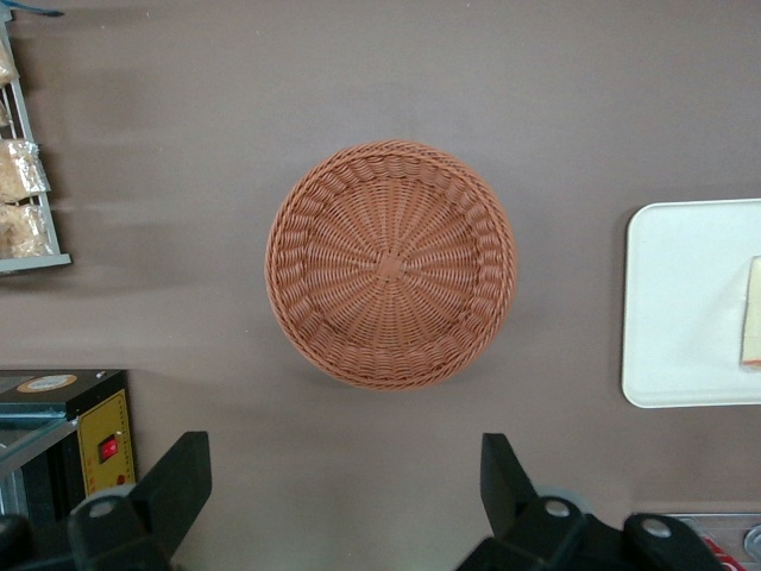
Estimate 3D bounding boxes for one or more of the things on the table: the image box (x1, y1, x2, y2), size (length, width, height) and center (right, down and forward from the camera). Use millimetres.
- round wicker basket: [265, 140, 516, 390], [281, 280, 59], [11, -22, 560] mm

